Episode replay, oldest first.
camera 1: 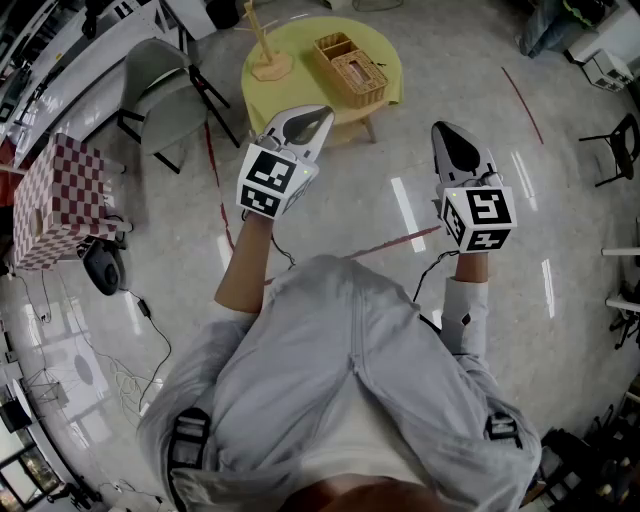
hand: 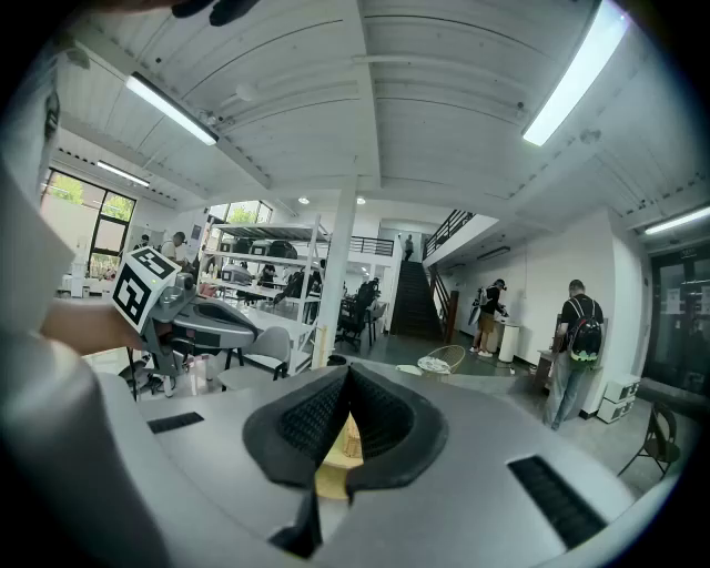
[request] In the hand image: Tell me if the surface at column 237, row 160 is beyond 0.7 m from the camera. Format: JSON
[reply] {"result": true}
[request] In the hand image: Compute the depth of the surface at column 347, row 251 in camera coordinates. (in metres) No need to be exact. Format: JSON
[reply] {"result_m": 2.4}
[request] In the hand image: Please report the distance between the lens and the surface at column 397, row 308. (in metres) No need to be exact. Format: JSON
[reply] {"result_m": 4.0}
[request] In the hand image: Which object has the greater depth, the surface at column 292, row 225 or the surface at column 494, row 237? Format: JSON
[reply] {"result": "surface at column 494, row 237"}
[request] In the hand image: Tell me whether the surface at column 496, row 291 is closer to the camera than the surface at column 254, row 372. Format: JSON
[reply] {"result": false}
